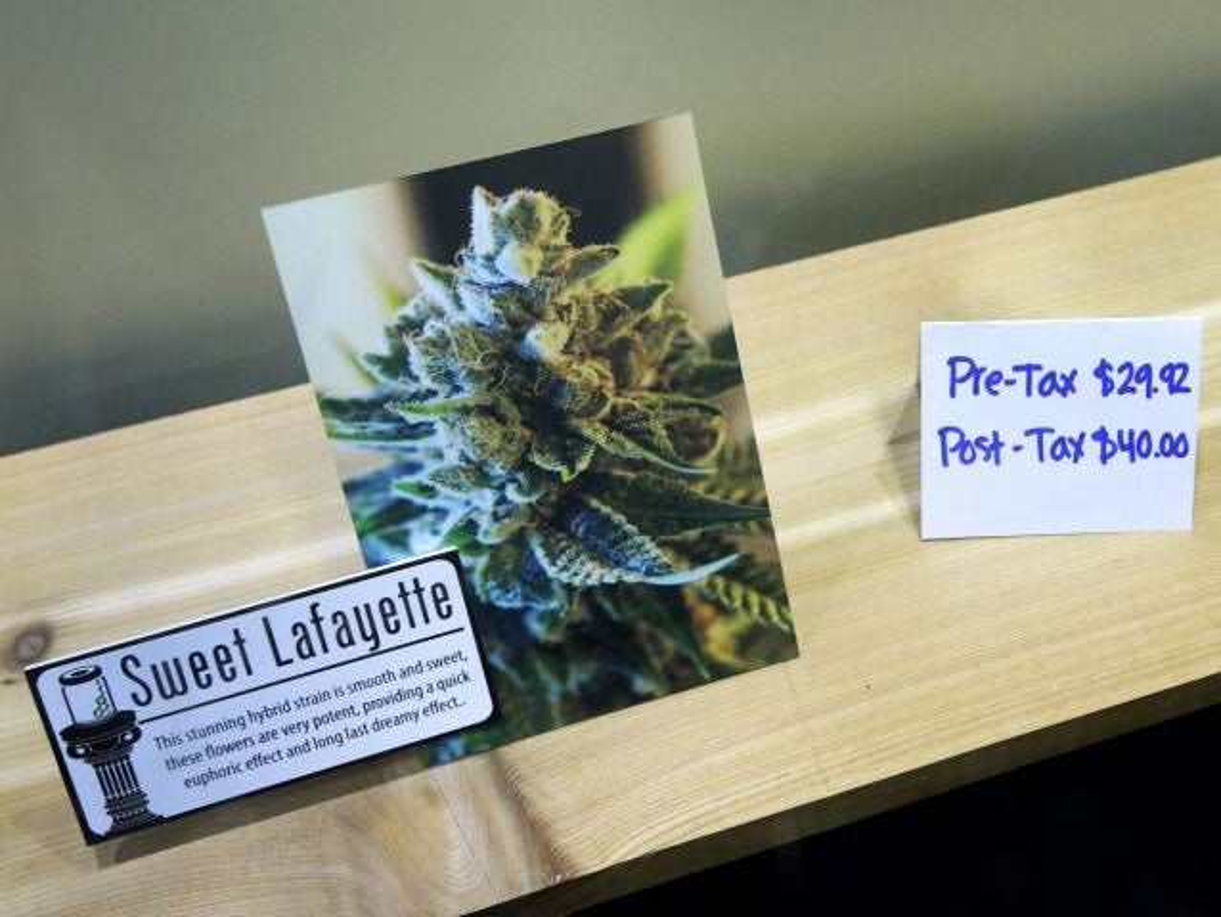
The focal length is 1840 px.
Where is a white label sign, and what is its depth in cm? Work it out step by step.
Location: (265, 693)
Endpoints: (58, 755), (471, 632)
Apparent size = √((471 - 58)² + (755 - 632)²) = 431 px
True size ≈ 10.4 cm
Distance = focal length × true size / apparent size = 1840 × 10.4 / 431 = 44.4 cm
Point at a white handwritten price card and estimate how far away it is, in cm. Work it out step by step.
Location: (1059, 425)
Endpoints: (921, 439), (1195, 412)
Apparent size = √((1195 - 921)² + (439 - 412)²) = 275 px
True size ≈ 7.2 cm
Distance = focal length × true size / apparent size = 1840 × 7.2 / 275 = 48.2 cm
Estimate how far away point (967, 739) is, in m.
0.470
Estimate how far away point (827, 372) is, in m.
0.501
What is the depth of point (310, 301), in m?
0.441
